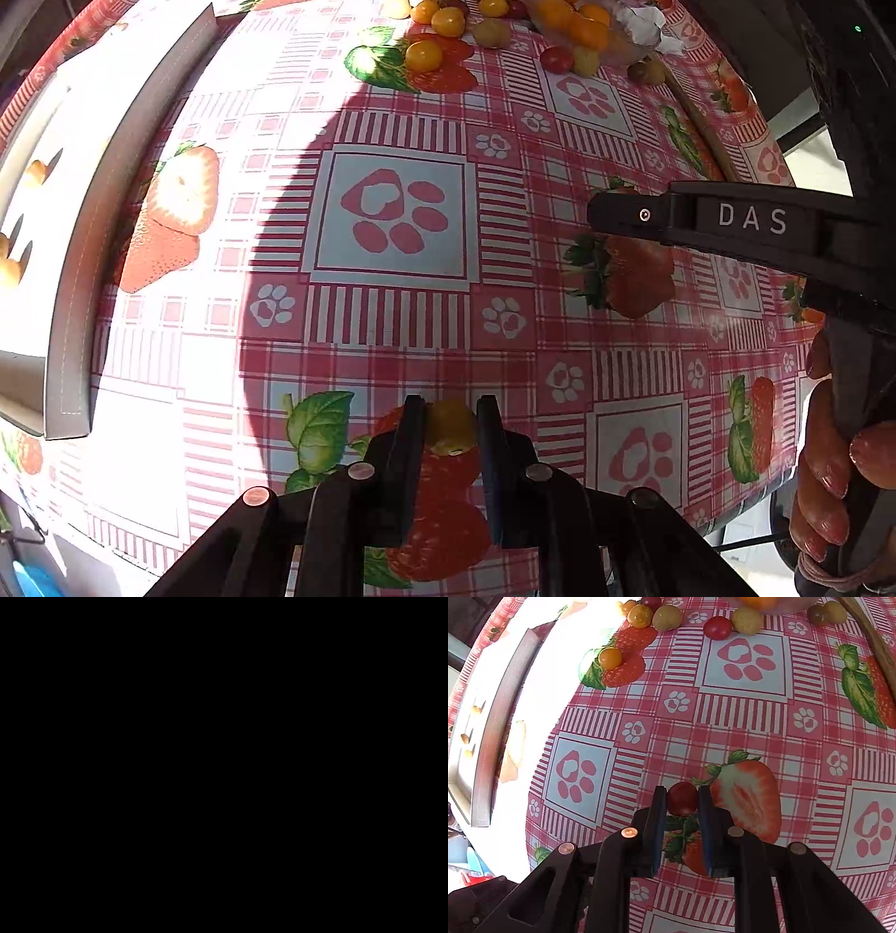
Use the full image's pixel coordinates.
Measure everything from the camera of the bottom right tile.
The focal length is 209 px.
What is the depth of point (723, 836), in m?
0.075
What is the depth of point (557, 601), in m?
0.270
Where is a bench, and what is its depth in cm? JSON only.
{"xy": [754, 719], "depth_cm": 14.0}
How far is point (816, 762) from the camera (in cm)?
12.3
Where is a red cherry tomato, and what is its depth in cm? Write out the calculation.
Position in the image: (682, 799)
Edges: (681, 781), (681, 816)
Apparent size = 816 - 781 = 35 px
Physical size ≈ 2.1 cm
Distance = focal length × physical size / apparent size = 209 × 2.1 / 35 = 12.5 cm
